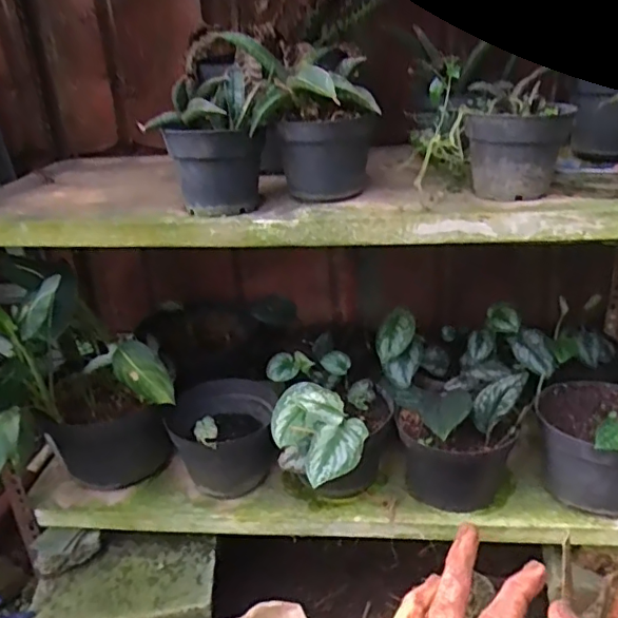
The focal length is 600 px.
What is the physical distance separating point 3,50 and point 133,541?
3.369 ft

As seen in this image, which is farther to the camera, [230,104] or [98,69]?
[98,69]

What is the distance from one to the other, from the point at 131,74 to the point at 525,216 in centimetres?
92.0

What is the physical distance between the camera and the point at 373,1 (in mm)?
1006

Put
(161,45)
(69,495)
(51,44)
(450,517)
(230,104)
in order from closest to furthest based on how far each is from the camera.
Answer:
(230,104)
(450,517)
(69,495)
(51,44)
(161,45)

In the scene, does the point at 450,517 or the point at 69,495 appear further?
the point at 69,495

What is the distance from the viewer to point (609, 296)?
1.100 meters

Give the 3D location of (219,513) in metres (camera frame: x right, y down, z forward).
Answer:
(-0.136, 0.311, 0.917)

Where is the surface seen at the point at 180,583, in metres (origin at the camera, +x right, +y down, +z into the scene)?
(-0.191, 0.410, 0.898)

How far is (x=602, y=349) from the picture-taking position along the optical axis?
997 millimetres

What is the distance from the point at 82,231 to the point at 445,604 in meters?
0.587

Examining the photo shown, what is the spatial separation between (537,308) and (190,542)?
0.770 meters

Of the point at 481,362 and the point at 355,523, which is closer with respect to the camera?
the point at 355,523

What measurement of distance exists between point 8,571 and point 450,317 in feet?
3.009

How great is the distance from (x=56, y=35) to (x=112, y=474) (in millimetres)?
798

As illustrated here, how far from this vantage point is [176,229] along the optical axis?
2.326 ft

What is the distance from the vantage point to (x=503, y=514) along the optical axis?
0.859 m

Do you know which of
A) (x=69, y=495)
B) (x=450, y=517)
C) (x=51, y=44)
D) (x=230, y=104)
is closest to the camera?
(x=230, y=104)

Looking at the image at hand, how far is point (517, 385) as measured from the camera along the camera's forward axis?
2.632 ft

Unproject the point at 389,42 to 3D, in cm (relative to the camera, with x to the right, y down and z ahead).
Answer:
(13.7, -45.3, 102.4)

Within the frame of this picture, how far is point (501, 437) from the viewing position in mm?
855

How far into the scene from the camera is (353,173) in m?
0.734

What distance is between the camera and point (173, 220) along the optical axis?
709 mm
